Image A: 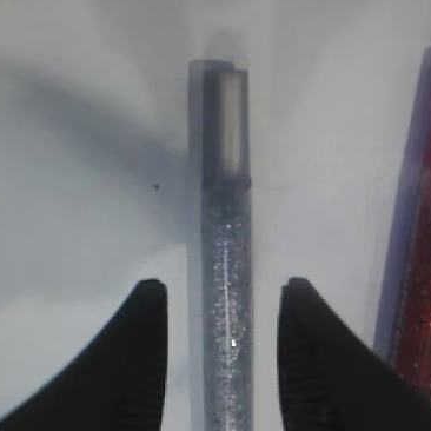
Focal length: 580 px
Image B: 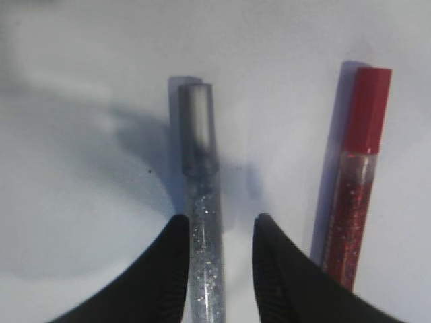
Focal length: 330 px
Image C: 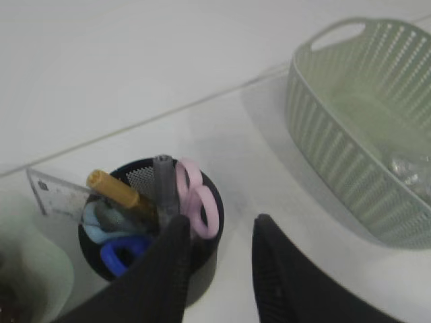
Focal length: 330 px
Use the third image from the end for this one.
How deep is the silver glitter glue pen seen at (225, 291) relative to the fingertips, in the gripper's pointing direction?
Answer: 4.0 cm forward.
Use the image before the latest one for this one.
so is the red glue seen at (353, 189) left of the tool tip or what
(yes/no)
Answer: No.
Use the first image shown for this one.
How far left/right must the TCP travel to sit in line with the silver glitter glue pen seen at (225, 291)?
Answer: That's 0.1 cm right.
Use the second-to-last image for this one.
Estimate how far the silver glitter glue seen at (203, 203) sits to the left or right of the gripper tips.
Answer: Best guess: 0.7 cm left.
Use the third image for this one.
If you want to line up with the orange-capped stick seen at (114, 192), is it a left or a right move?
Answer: Left, as far as I can tell.
